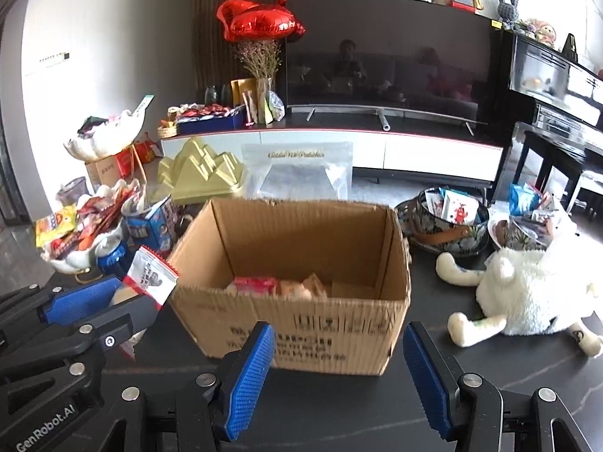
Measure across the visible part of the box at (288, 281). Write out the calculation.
Real span ~ 20.0 cm
Endpoints: (285, 367), (292, 201)
Span in pixels = sqrt((292 - 285)**2 + (367 - 201)**2) = 166 px
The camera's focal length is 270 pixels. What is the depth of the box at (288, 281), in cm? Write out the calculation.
Depth = focal length * real span / span in pixels = 270 * 20.0 / 166 = 32.5 cm
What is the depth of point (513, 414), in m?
0.058
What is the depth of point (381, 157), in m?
1.336
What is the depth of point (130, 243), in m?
0.360
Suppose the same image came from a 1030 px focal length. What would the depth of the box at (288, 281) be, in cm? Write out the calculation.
Depth = focal length * real span / span in pixels = 1030 * 20.0 / 166 = 124.1 cm
